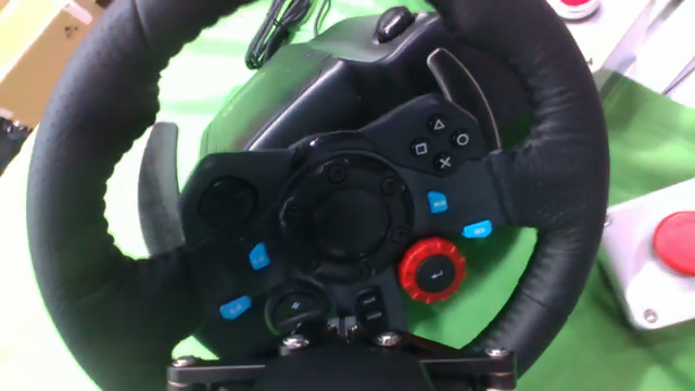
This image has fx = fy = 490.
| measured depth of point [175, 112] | 0.573 m |
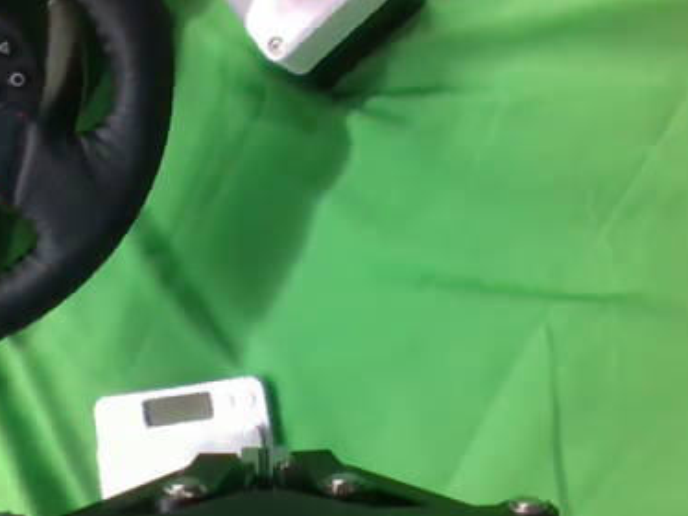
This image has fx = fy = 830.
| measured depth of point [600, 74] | 0.283 m |
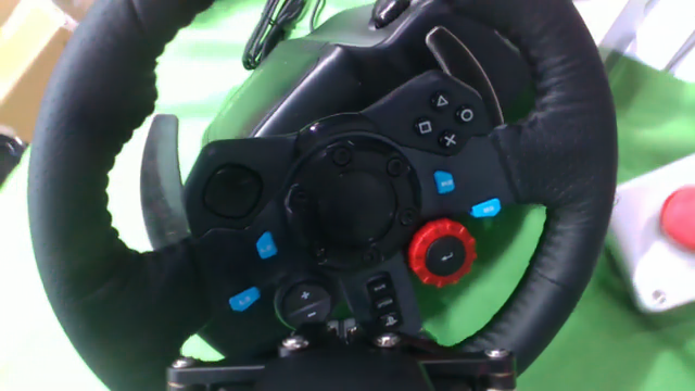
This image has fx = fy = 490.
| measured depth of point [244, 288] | 0.222 m |
